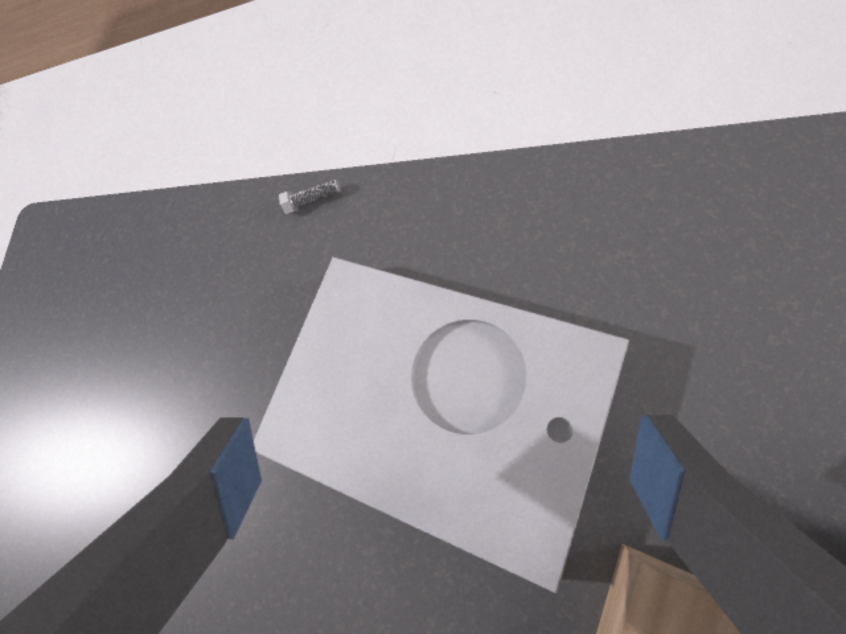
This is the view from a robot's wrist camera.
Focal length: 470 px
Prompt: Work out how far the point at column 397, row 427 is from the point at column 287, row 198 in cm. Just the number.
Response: 12

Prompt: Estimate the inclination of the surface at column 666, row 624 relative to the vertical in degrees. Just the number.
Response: 90

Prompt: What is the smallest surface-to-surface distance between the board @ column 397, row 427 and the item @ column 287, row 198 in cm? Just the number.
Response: 4

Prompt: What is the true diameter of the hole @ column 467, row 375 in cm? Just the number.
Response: 4

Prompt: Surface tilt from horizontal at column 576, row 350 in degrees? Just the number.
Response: 0

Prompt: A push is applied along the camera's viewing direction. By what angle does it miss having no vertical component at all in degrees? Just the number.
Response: 68

